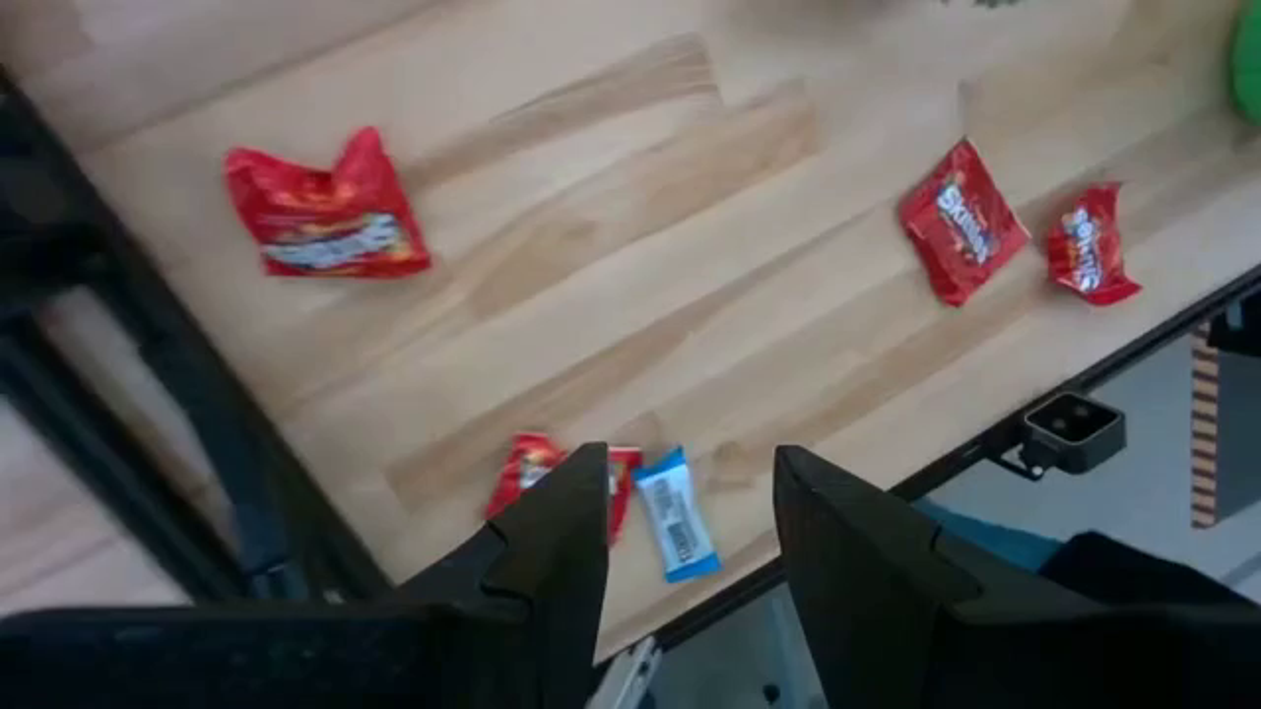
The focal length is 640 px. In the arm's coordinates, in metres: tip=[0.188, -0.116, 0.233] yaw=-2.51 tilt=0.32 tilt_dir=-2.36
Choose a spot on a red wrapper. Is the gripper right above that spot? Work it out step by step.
Red wrapper: pixel (1084, 243)
Going straight down, the gripper lands at: (512, 266)
Gap right in the picture ≈ 0.364 m
Gap up in the picture ≈ 0.001 m
Picture right, in the arm's axes = (cos(yaw), sin(yaw)) = (cos(-2.51), sin(-2.51)) = (-0.807, -0.590)
Picture up, in the arm's axes = (-sin(yaw), cos(yaw)) = (0.590, -0.807)
Move = gap right × picture right + gap up × picture up = 0.364 × (-0.807, -0.590) + 0.001 × (0.590, -0.807) = (-0.293, -0.216) m
Target = tip + move = (0.188, -0.116) + (-0.293, -0.216) = (-0.105, -0.332) m
Distance to move = √((-0.293)² + (-0.216)²) = 0.364 m
Lined up (within 0.02 m)? 0.364 ≥ 0.02, so no
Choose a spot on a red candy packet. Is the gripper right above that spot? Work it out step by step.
Red candy packet: pixel (536, 455)
Going straight down, the gripper lands at: (512, 266)
Gap right in the picture ≈ 0.006 m
Gap up in the picture ≈ -0.101 m
Picture right, in the arm's axes = (cos(yaw), sin(yaw)) = (cos(-2.51), sin(-2.51)) = (-0.807, -0.590)
Picture up, in the arm's axes = (-sin(yaw), cos(yaw)) = (0.590, -0.807)
Move = gap right × picture right + gap up × picture up = 0.006 × (-0.807, -0.590) + (-0.101) × (0.590, -0.807) = (-0.064, 0.078) m
Target = tip + move = (0.188, -0.116) + (-0.064, 0.078) = (0.124, -0.038) m
Distance to move = √((-0.064)² + 0.078²) = 0.101 m
Lined up (within 0.02 m)? 0.101 ≥ 0.02, so no
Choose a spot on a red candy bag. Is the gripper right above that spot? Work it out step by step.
Red candy bag: pixel (330, 223)
Going straight down, the gripper lands at: (512, 266)
Gap right in the picture ≈ -0.081 m
Gap up in the picture ≈ 0.027 m
Picture right, in the arm's axes = (cos(yaw), sin(yaw)) = (cos(-2.51), sin(-2.51)) = (-0.807, -0.590)
Picture up, in the arm's axes = (-sin(yaw), cos(yaw)) = (0.590, -0.807)
Move = gap right × picture right + gap up × picture up = -0.081 × (-0.807, -0.590) + 0.027 × (0.590, -0.807) = (0.081, 0.026) m
Target = tip + move = (0.188, -0.116) + (0.081, 0.026) = (0.269, -0.090) m
Distance to move = √(0.081² + 0.026²) = 0.085 m
Lined up (within 0.02 m)? 0.085 ≥ 0.02, so no
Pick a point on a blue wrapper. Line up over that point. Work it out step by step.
Blue wrapper: pixel (663, 481)
Going straight down, the gripper lands at: (512, 266)
Gap right in the picture ≈ 0.077 m
Gap up in the picture ≈ -0.125 m
Picture right, in the arm's axes = (cos(yaw), sin(yaw)) = (cos(-2.51), sin(-2.51)) = (-0.807, -0.590)
Picture up, in the arm's axes = (-sin(yaw), cos(yaw)) = (0.590, -0.807)
Move = gap right × picture right + gap up × picture up = 0.077 × (-0.807, -0.590) + (-0.125) × (0.590, -0.807) = (-0.136, 0.055) m
Target = tip + move = (0.188, -0.116) + (-0.136, 0.055) = (0.052, -0.061) m
Distance to move = √((-0.136)² + 0.055²) = 0.147 m
Already lined up (within 0.02 m)? 0.147 ≥ 0.02, so no
